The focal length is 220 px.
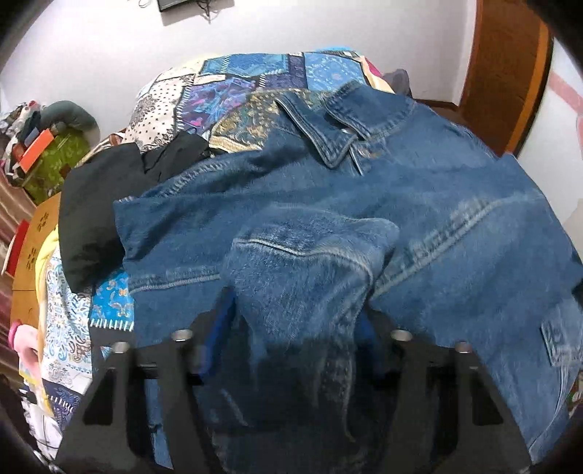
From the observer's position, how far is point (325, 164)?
21.5 centimetres

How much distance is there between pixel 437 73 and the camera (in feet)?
3.98

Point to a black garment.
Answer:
[98, 204]

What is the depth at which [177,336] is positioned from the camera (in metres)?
0.07

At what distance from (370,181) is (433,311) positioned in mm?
120

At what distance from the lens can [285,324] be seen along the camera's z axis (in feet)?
0.33

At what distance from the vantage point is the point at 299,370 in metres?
0.09

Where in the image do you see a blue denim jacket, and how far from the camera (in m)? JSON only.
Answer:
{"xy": [418, 174], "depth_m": 0.170}

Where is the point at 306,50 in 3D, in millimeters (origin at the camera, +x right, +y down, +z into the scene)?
(90, -1139, 1028)

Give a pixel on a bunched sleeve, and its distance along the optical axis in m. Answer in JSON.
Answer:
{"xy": [302, 262], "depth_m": 0.108}

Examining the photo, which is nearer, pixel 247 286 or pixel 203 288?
pixel 247 286

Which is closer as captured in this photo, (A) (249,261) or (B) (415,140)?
(A) (249,261)

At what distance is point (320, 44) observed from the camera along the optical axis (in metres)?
1.00

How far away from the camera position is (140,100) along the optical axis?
400 millimetres

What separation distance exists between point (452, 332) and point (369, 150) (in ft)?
0.60

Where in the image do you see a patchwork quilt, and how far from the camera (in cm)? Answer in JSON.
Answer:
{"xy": [233, 88], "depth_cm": 42.7}

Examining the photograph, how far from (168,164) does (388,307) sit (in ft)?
0.87

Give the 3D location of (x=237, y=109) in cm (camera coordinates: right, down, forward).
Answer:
(-8.1, -18.5, 28.8)

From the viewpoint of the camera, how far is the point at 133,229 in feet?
0.54

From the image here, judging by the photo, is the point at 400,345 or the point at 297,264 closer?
the point at 400,345

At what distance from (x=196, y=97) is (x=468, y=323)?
0.58 meters
